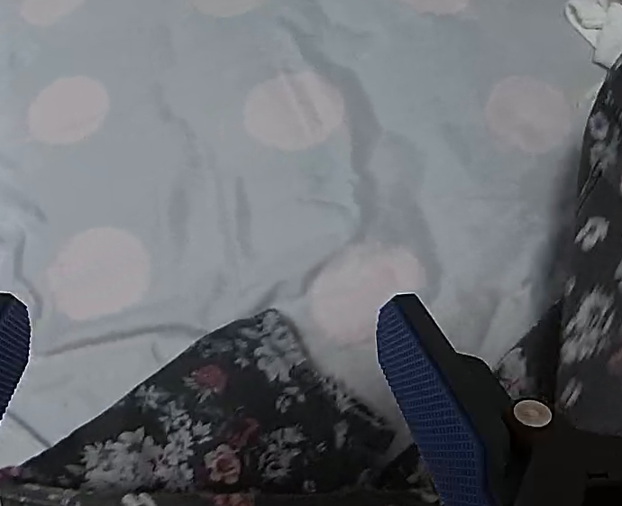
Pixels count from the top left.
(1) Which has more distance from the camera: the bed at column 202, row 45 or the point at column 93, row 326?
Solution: bed at column 202, row 45
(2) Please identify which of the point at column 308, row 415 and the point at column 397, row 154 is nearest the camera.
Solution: point at column 308, row 415
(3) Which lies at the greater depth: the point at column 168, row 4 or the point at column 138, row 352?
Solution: point at column 168, row 4
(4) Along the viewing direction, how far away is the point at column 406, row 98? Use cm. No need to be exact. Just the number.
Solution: 41
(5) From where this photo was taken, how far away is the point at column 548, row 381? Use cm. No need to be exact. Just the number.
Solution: 32
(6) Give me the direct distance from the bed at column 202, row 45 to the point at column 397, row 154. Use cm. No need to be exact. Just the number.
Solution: 19
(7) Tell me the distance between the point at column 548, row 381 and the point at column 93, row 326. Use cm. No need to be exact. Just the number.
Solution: 29
